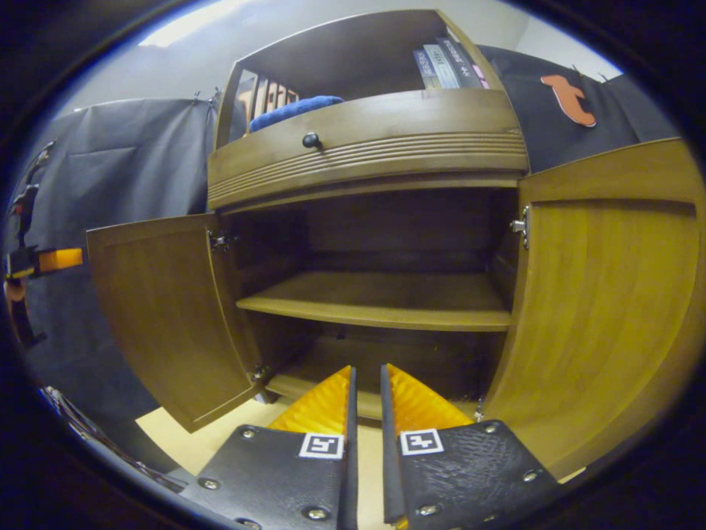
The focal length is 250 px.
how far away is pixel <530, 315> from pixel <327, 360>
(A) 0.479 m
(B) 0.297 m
(A) 0.479 m
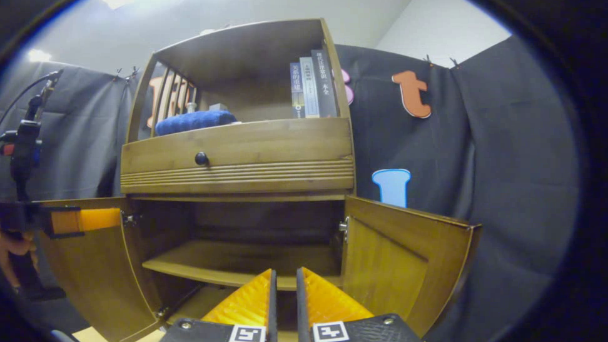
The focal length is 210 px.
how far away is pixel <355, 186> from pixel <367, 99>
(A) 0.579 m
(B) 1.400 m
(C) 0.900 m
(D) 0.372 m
(A) 0.579 m
